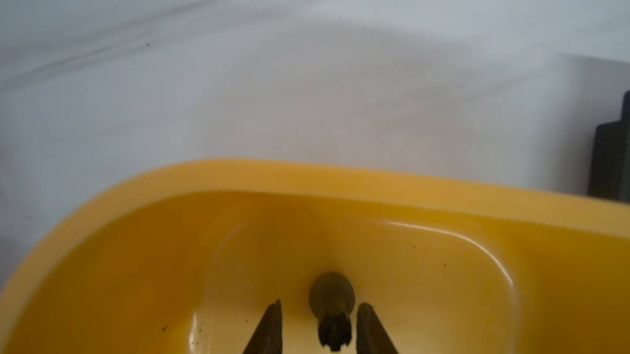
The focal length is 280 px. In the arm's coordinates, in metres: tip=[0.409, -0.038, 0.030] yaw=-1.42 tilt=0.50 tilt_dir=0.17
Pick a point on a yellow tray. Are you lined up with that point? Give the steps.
Yellow tray: at (314, 179)
Where the gripper would land: (317, 323)
Offset right in the picture ~ 0.000 m
Offset up in the picture ~ 0.048 m
Picture right, in the arm's axes = (cos(yaw), sin(yaw)) = (cos(-1.42), sin(-1.42)) = (0.150, -0.989)
Picture up, in the arm's axes = (-sin(yaw), cos(yaw)) = (0.989, 0.150)
Move = offset right * picture right + offset up * picture up = 0.000 * (0.150, -0.989) + 0.048 * (0.989, 0.150) = (0.047, 0.007) m
New position = tip + move = (0.409, -0.038) + (0.047, 0.007) = (0.456, -0.031) m
Distance to move = sqrt(0.047**2 + 0.007**2) = 0.048 m
Lined up (within 0.02 m)? 0.048 >= 0.02, so no
